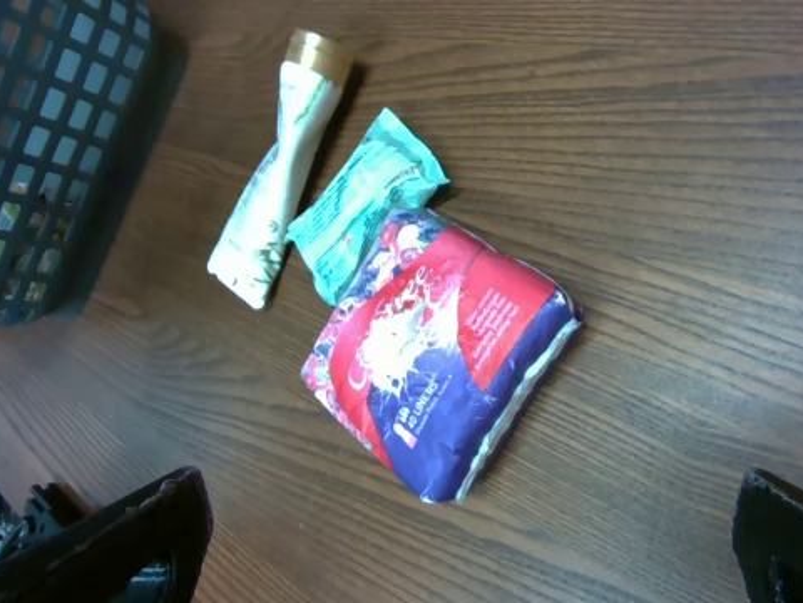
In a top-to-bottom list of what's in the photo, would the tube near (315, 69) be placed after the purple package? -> No
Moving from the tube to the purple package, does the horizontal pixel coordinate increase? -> Yes
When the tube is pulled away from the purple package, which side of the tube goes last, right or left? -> Right
